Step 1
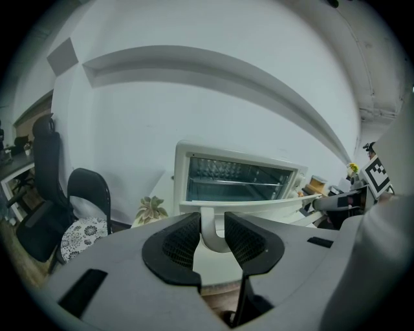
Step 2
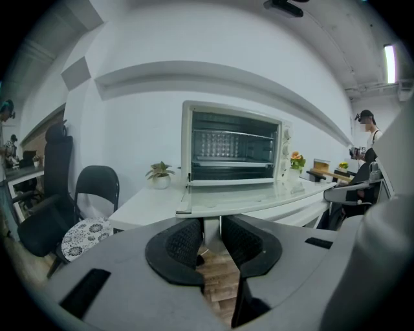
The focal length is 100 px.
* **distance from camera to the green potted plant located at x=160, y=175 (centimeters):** 28
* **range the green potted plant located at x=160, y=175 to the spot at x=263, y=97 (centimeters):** 103
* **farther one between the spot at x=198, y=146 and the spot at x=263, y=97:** spot at x=263, y=97
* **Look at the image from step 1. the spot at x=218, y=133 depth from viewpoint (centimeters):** 62
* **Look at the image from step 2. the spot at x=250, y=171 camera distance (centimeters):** 36
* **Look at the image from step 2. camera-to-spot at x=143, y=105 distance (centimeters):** 60
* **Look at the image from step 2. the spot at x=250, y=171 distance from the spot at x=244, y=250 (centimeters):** 33
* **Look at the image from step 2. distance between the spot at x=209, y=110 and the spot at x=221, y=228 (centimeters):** 28
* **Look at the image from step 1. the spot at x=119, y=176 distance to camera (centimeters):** 60
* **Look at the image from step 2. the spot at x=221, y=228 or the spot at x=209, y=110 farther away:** spot at x=209, y=110
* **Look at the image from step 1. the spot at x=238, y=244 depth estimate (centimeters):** 8
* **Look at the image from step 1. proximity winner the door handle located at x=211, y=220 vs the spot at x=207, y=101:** door handle located at x=211, y=220
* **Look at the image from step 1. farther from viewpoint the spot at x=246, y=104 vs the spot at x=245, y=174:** spot at x=246, y=104
